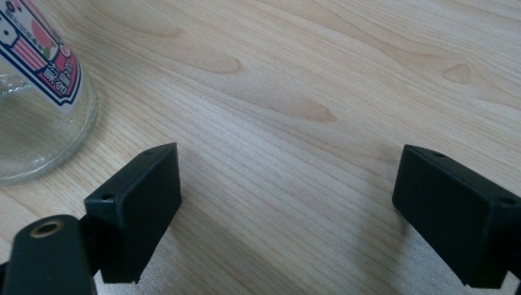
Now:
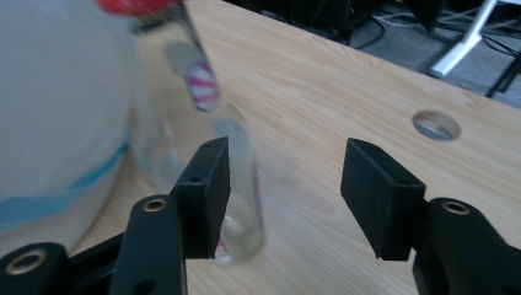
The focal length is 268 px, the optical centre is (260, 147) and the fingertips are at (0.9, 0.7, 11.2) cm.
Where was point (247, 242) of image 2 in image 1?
[63, 138]
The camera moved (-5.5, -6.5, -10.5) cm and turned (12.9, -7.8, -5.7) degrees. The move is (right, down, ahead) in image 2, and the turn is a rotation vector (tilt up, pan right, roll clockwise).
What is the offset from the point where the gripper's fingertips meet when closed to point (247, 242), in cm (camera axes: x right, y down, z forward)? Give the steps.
Same point in image 1: (63, 138)
Lens distortion: small
Without the rotation = (63, 138) rotated by (-12.9, 7.8, 5.7) degrees = (112, 181)
Parallax in x = 112 − 247 = -135 px
Pixels from centre = 112 − 260 = -148 px
Depth = (focal length × move right − pixels from centre × move ahead) / parallax = (268 × (-5.5) − (-148) × (-10.5)) / (-135) = (-1474 − 1554) / (-135) = -3028 / (-135) = 22.4 cm
Right of the camera = (x − centre x) × depth / focal length = (247 − 260) × 22.4 / 268 = -1.1 cm
Down from the camera = (y − centre y) × depth / focal length = (242 − 147) × 22.4 / 268 = 7.9 cm
Offset = (right, down, depth) − fingertips = (-1.1, 7.9, 22.4) − (0.9, 0.7, 11.2) = (-2.0, 7.2, 11.2) cm
Would closing now pinch that exact spot? no
